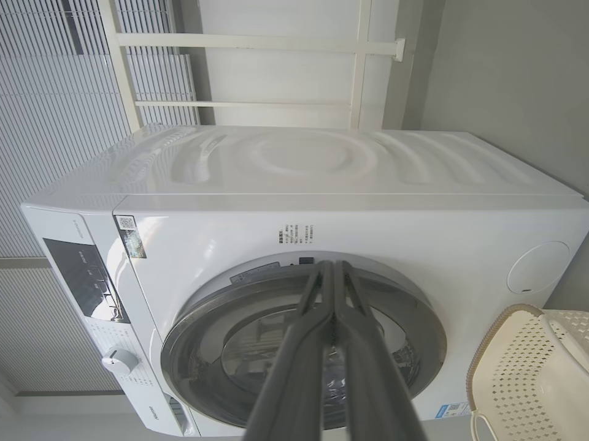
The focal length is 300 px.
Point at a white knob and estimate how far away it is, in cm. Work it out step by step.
Position in the image: (119, 362)
Edge pixels: (105, 354), (133, 368)
Size in the image = √((133 − 105)² + (368 − 354)²) = 31 px
Physical size ≈ 5.3 cm
Distance from the camera = focal length × physical size ÷ size in the image = 300 × 5.3 ÷ 31 = 51.3 cm
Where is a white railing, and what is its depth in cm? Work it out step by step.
Position in the image: (359, 46)
Edge pixels: (113, 65), (364, 65)
Size in the image = 364 − 113 = 251 px
Physical size ≈ 88.8 cm
Distance from the camera = focal length × physical size ÷ size in the image = 300 × 88.8 ÷ 251 = 106.1 cm
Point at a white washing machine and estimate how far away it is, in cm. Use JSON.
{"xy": [185, 228], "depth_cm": 39.8}
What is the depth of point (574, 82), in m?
0.504
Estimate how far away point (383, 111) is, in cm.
130.1
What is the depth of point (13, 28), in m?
1.050
